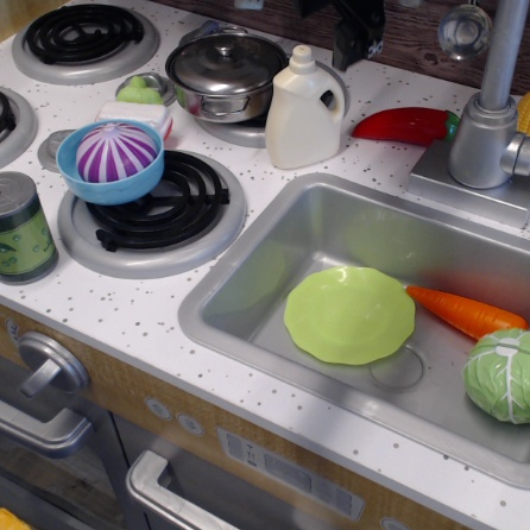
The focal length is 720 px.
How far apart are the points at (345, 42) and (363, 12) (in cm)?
2.4
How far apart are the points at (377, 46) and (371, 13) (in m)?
0.02
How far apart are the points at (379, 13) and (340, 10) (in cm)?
3.7
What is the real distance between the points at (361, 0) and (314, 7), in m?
0.08
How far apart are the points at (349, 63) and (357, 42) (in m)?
0.04
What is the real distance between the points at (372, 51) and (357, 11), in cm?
2.8
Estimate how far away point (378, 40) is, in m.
0.45
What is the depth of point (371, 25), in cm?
43.1
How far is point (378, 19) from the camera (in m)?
0.43
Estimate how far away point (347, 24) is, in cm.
44.8
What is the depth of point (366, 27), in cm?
43.2
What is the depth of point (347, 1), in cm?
43.6
